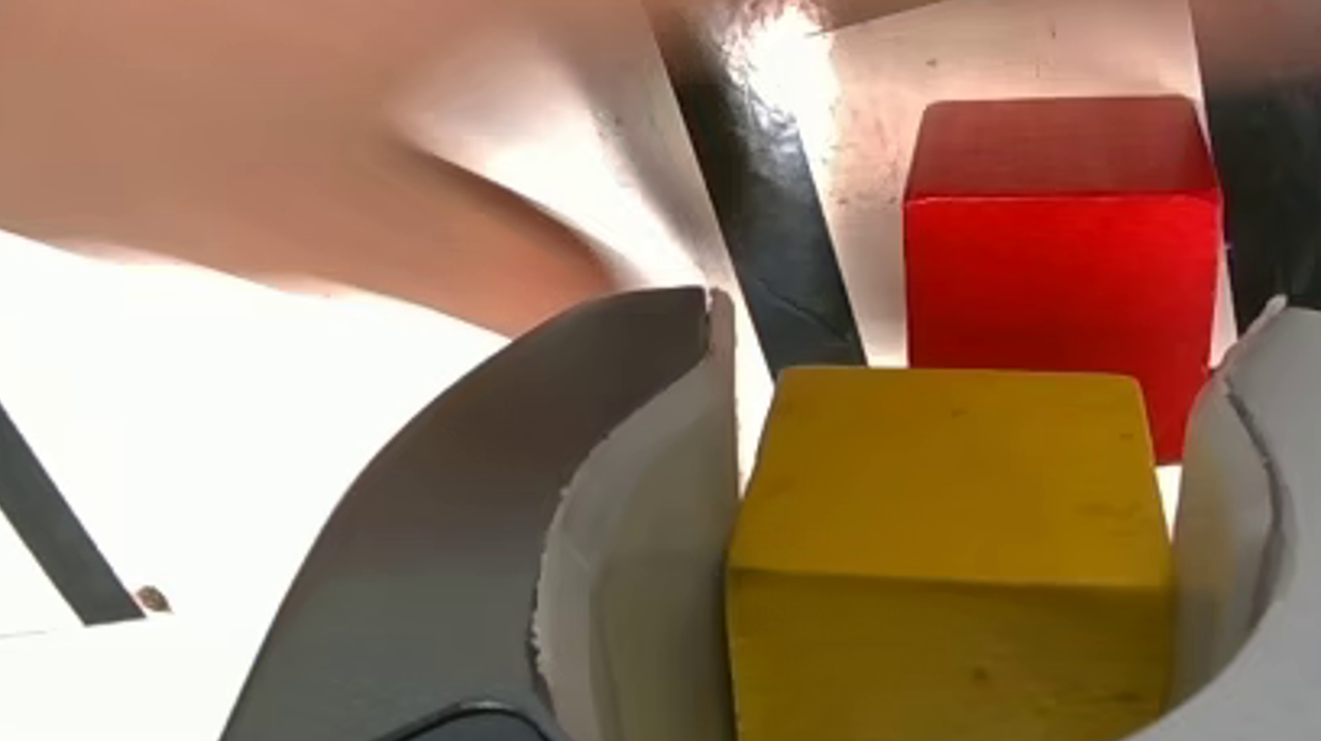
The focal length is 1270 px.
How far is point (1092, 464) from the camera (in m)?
0.114
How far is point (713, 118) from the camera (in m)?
0.205
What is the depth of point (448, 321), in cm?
23.6
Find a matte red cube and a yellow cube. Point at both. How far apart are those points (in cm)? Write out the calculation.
Matte red cube: at (1057, 211), depth ≈ 14.7 cm
Yellow cube: at (927, 584), depth ≈ 10.5 cm
Difference in the image plane ≈ 4.4 cm
Depth difference = 14.7 - 10.5 = 4.2 cm
Distance = sqrt(difference in the image plane^2 + depth difference^2) = sqrt(4.4^2 + 4.2^2) = 6.1 cm
